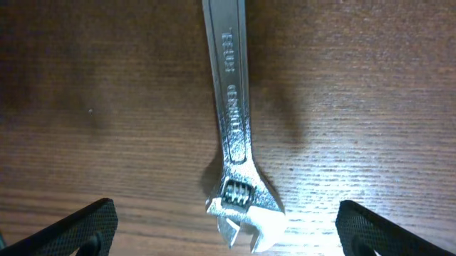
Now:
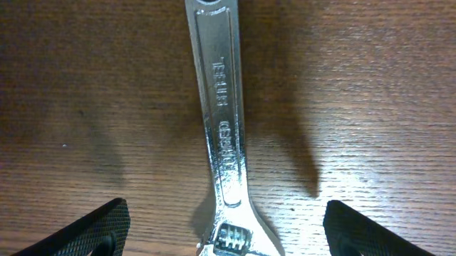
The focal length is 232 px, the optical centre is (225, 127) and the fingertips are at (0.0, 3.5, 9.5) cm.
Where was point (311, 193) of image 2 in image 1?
[307, 154]
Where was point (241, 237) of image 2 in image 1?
[245, 192]
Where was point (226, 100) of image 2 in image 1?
[234, 66]
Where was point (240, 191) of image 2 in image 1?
[245, 150]
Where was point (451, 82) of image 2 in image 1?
[430, 51]
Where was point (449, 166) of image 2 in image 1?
[429, 128]
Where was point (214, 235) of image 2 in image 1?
[221, 190]
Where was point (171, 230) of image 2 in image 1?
[182, 189]
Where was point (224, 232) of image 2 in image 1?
[230, 188]
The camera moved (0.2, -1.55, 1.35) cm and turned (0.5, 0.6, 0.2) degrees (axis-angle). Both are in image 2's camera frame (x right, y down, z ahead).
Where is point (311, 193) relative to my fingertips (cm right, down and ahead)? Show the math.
Same point in image 1: (307, 154)
Lens distortion: small
With the camera's turn undone = (307, 154) rotated by (-0.5, -0.6, -0.2) degrees = (304, 156)
Parallax in y = 156 - 193 = -37 px
Pixels from centre = 156 - 127 = 29 px
Depth = (focal length * move down - pixels from centre * move ahead) / parallax = (232 * (-1.55) - 29 * 1.35) / (-37) = (-359.6 - 39.15) / (-37) = -398.75 / (-37) = 10.8 cm
Right of the camera = (x - centre x) * depth / focal length = (311 - 225) * 10.8 / 232 = 4.0 cm
Down from the camera = (y - centre y) * depth / focal length = (193 - 127) * 10.8 / 232 = 3.1 cm
Offset = (right, down, depth) - fingertips = (4.0, 3.1, 10.8) - (0.0, 3.5, 9.5) = (4.0, -0.4, 1.3) cm
Between the fingers? maybe
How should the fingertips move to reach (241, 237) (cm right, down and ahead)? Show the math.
Same point in image 1: (245, 192)
Lens distortion: small
With the camera's turn undone = (245, 192) rotated by (-0.5, -0.6, -0.2) degrees = (243, 194)
Parallax in y = 194 - 237 = -43 px
Pixels from centre = 194 - 127 = 67 px
Depth = (focal length * move down - pixels from centre * move ahead) / parallax = (232 * (-1.55) - 67 * 1.35) / (-43) = (-359.6 - 90.45) / (-43) = -450.05 / (-43) = 10.5 cm
Right of the camera = (x - centre x) * depth / focal length = (241 - 225) * 10.5 / 232 = 0.7 cm
Down from the camera = (y - centre y) * depth / focal length = (237 - 127) * 10.5 / 232 = 5.0 cm
Offset = (right, down, depth) - fingertips = (0.7, 5.0, 10.5) - (0.0, 3.5, 9.5) = (0.7, 1.5, 1.0) cm
Between the fingers? no
